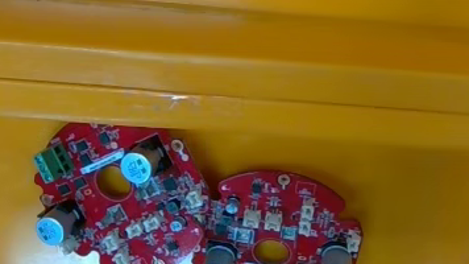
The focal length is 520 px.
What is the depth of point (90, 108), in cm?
19.4
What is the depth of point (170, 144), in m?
0.254
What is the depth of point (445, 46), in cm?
22.5
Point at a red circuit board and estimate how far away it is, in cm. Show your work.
Position in the image: (165, 221)
Edges: (42, 194), (208, 207)
Apparent size = √((208 − 42)² + (207 − 194)²) = 167 px
Physical size ≈ 8.9 cm
Distance = focal length × physical size / apparent size = 520 × 8.9 / 167 = 27.7 cm
